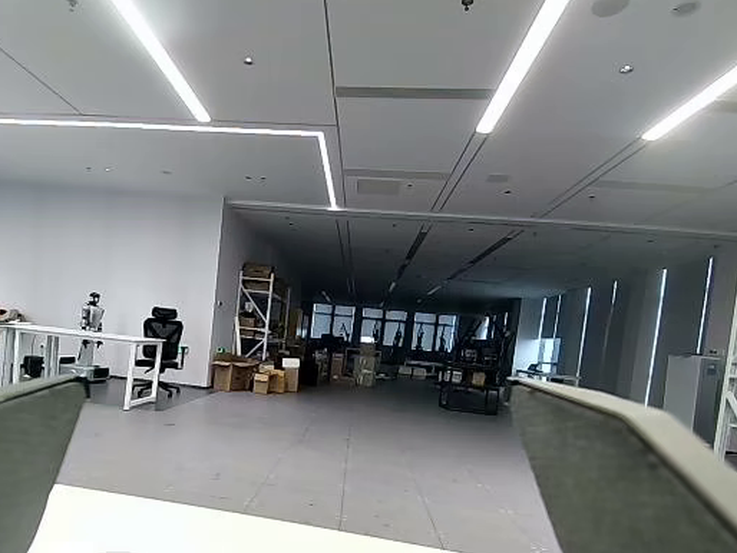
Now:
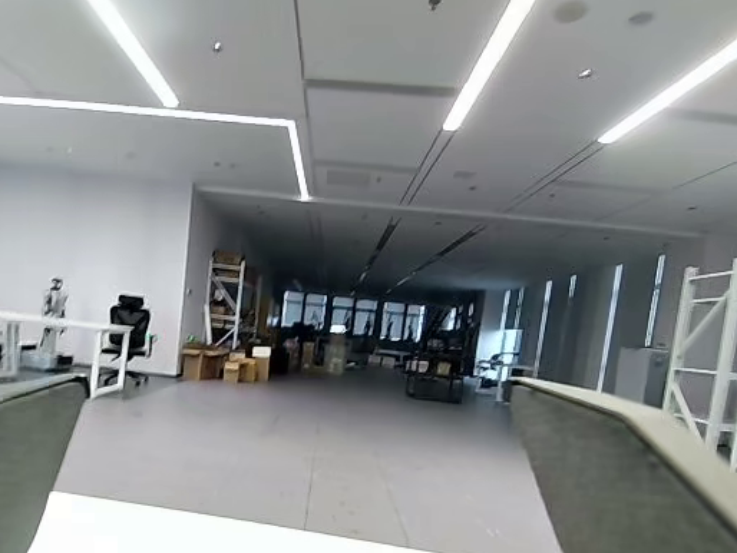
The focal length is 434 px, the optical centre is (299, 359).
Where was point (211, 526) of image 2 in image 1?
[252, 524]
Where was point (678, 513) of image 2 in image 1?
on the gripper
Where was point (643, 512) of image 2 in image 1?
on the gripper
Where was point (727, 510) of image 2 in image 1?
on the gripper
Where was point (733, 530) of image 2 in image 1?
on the gripper
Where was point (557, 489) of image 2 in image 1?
on the gripper
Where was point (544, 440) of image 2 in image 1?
on the gripper
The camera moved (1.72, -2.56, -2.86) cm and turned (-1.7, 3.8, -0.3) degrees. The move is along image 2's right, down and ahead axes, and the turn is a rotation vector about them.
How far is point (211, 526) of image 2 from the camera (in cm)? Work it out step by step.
In image 1: (252, 524)
Lens distortion: small
Without the rotation = (252, 524) rotated by (1.7, -3.8, 0.3) degrees = (222, 511)
Shift in y = 511 - 526 = -15 px
Pixels from centre = 511 - 359 = 152 px
Depth = (focal length × move down - pixels from centre × move ahead) / shift = (434 × (-2.56) - 152 × (-2.86)) / (-15) = (-1111.04 - (-434.72)) / (-15) = -676.32 / (-15) = 45.1 cm
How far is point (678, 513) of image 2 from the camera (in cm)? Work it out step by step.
In image 1: it moves with the camera, so can't triangulate
Depth by eye ≈ 5.8 cm
